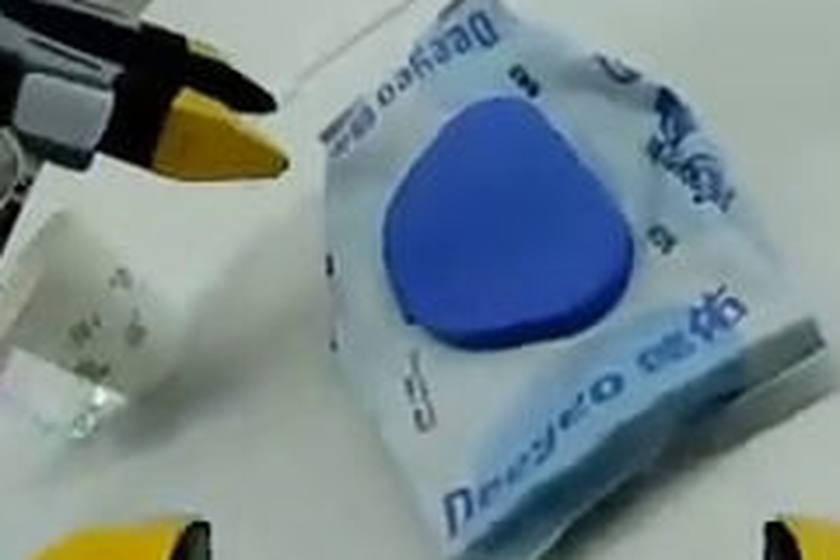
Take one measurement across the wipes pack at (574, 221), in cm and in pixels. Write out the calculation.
Physical span ≈ 13.4 cm
Opposite edges: (355, 385), (697, 129)
Apparent span = √((697 - 355)² + (385 - 129)²) = 427 px
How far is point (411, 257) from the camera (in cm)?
25.1
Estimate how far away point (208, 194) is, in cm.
43.5
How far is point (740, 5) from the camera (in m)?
0.259
